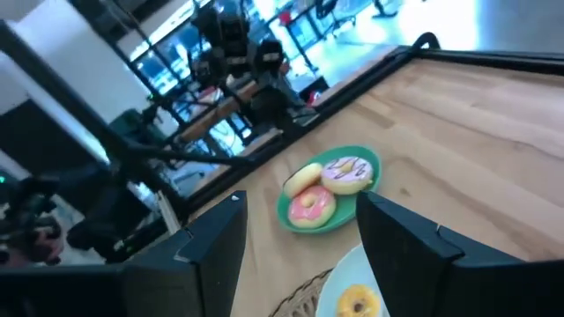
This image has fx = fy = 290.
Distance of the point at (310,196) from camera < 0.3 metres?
no
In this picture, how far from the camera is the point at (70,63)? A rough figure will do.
3.46 metres
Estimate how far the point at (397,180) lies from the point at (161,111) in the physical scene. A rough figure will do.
2.54 metres
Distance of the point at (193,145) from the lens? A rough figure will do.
1.79 metres
